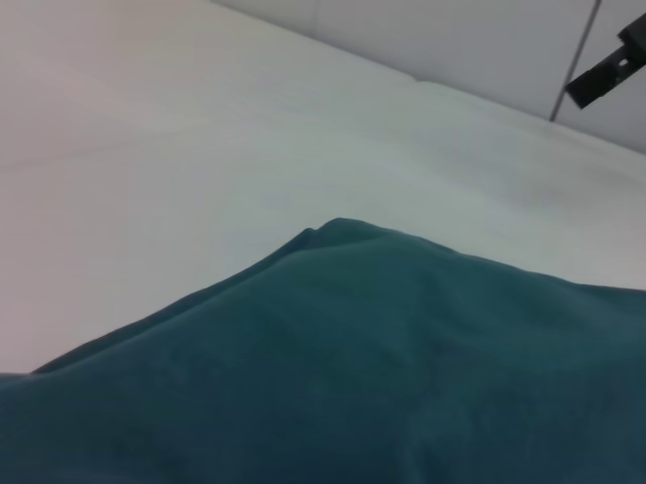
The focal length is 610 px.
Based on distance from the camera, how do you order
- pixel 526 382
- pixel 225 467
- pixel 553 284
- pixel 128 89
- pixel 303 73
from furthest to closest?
pixel 303 73
pixel 128 89
pixel 553 284
pixel 526 382
pixel 225 467

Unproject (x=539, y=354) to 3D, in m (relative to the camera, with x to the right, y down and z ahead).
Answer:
(0.110, 0.054, 0.307)

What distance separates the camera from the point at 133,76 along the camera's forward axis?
0.592 m

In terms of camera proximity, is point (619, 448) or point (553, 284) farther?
point (553, 284)

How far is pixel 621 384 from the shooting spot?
0.298m

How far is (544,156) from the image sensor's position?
0.621 m

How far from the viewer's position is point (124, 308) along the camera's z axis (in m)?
0.285

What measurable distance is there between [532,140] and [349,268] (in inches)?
15.88

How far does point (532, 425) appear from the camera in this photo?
0.263m

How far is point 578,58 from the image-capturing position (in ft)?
2.346

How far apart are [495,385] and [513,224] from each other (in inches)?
8.11

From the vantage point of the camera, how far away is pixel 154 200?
382 mm

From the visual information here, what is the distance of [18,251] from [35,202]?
5.4 cm

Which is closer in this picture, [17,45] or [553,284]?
[553,284]

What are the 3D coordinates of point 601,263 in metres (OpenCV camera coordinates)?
(0.196, 0.013, 0.428)

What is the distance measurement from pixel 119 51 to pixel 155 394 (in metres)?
0.518

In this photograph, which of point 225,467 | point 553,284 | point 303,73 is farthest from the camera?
point 303,73

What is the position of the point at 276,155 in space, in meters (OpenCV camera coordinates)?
(-0.032, -0.071, 0.487)

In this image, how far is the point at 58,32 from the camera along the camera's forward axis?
2.220 feet

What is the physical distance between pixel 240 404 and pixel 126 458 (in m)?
0.046

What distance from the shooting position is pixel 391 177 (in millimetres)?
493
